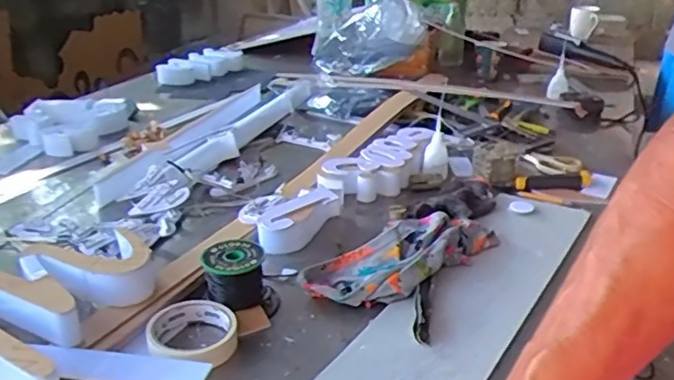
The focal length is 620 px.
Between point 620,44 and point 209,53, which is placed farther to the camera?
point 620,44

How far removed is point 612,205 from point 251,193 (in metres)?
0.715

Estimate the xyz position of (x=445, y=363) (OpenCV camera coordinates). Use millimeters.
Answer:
(107, 171, 616)

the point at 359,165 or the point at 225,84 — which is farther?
the point at 225,84

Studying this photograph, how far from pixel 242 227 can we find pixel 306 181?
0.585 feet

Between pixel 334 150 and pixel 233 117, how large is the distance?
0.268 meters

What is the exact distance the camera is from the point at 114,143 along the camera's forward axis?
1181 millimetres

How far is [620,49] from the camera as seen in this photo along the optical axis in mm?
2072

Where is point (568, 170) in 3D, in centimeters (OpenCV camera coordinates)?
(39.7, -3.3, 107.2)

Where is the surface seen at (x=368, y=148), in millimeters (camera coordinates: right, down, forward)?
(54, -71, 1073)

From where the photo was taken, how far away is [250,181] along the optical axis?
3.394ft

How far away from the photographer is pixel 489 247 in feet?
2.698

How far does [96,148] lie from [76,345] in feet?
2.046

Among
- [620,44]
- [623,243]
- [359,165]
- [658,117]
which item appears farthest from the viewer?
[620,44]

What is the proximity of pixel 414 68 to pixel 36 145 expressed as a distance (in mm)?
955

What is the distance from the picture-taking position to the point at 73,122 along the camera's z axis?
119.7cm

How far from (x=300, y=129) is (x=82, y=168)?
0.422m

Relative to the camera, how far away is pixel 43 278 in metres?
0.659

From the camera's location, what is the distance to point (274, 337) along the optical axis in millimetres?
662

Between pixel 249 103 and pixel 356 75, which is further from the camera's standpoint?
pixel 356 75

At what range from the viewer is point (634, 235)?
1.102 ft

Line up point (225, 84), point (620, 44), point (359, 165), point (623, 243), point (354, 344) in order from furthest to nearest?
point (620, 44)
point (225, 84)
point (359, 165)
point (354, 344)
point (623, 243)

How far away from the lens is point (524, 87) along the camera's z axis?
159.4 cm
